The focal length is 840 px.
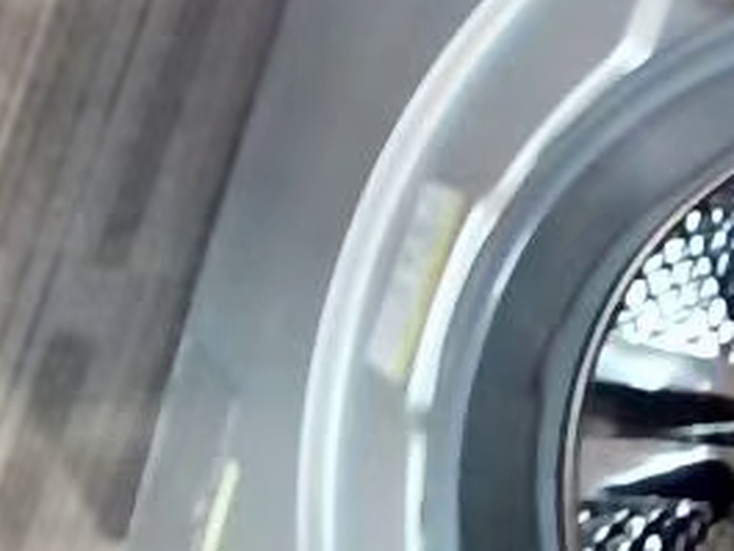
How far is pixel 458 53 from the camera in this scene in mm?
327

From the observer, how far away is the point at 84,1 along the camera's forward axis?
0.516 metres

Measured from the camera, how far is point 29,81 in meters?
0.499

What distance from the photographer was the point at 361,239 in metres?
0.365

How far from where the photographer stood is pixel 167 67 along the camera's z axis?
21.47 inches

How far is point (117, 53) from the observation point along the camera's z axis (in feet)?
1.729

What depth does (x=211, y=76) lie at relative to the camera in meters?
0.562

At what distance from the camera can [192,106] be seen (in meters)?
0.554
